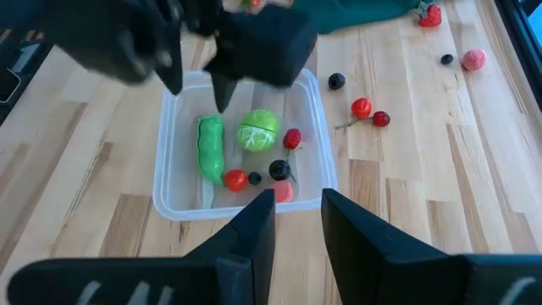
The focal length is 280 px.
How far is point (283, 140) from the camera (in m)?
0.337
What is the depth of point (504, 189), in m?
0.329
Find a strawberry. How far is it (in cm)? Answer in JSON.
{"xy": [432, 16], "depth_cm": 44.6}
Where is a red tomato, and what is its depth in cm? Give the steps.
Location: (235, 179)
Edges: (228, 172), (244, 187)
Apparent size = √((244 - 228)² + (187 - 172)²) = 22 px
Real size ≈ 2.5 cm
Depth = focal length × real size / apparent size = 280 × 2.5 / 22 = 31.8 cm
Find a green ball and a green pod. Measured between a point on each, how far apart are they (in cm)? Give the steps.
Green ball: pixel (258, 126), depth ≈ 30.9 cm
Green pod: pixel (209, 123), depth ≈ 32.8 cm
Difference across the image ≈ 6.0 cm
Depth difference = 32.8 - 30.9 = 1.9 cm
Distance = √(difference across the image² + depth difference²) = √(6.0² + 1.9²) = 6.3 cm
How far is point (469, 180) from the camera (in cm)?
33.3
